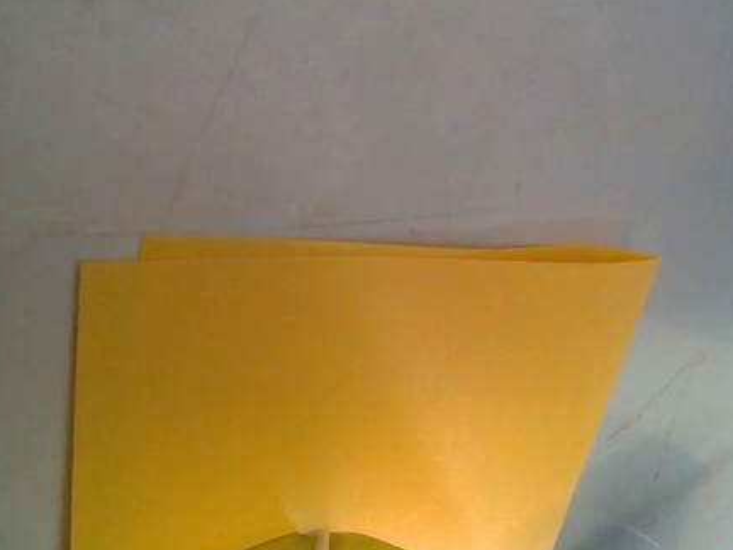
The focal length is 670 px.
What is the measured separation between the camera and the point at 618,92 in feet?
0.349

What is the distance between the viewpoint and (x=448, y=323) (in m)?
0.094

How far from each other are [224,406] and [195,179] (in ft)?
0.082

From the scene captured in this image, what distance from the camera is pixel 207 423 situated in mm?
70

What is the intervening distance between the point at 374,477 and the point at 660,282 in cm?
8.0

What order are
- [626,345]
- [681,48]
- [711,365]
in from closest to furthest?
1. [681,48]
2. [626,345]
3. [711,365]

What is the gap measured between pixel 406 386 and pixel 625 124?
5.6 cm

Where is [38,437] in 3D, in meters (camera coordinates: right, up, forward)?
(-0.030, -0.015, 0.058)

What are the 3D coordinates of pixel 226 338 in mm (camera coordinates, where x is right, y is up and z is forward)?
(-15, -7, 68)

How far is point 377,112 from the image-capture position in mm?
74

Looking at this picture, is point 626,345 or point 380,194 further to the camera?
point 626,345

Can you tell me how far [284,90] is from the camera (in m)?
0.065

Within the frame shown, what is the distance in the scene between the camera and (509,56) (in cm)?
8.6

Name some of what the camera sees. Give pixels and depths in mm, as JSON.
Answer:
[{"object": "sheet", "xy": [345, 396], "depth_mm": 84}]

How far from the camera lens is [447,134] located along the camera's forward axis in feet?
0.272

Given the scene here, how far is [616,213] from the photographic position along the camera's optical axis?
0.119m

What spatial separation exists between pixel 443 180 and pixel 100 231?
44mm

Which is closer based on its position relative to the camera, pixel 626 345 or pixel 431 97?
pixel 431 97
